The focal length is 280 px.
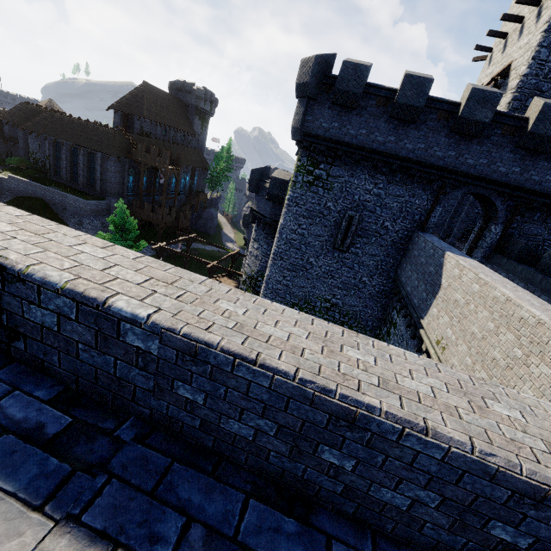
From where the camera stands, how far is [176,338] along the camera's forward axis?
1.98 meters

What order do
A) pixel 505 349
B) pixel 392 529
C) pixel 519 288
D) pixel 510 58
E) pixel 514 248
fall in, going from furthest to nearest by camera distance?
pixel 510 58 → pixel 514 248 → pixel 519 288 → pixel 505 349 → pixel 392 529

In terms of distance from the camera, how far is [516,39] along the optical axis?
60.9ft

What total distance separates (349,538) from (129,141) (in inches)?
1948

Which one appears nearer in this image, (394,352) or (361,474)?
(361,474)

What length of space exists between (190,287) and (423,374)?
2.15m

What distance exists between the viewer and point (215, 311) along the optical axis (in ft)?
7.63

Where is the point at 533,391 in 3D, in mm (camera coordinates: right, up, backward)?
(4405, -1978, -4707)

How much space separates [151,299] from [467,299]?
27.6 ft

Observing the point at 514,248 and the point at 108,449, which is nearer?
the point at 108,449

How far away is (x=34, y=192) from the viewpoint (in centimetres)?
3750

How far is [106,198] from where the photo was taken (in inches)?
1524

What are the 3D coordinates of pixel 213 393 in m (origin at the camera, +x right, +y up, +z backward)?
(-0.46, -0.87, -2.04)

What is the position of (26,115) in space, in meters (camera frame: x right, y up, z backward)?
(-39.47, 25.29, -43.62)

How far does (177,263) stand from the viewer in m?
40.5

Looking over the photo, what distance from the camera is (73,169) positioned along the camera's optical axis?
132ft

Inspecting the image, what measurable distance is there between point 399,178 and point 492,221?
5.51 meters

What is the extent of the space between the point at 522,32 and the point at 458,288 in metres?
21.6

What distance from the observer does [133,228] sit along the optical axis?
26828 millimetres

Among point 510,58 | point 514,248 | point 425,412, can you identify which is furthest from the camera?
point 510,58

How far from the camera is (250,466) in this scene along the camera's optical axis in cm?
217

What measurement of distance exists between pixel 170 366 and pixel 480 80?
105 feet

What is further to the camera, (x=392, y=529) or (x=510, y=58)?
(x=510, y=58)
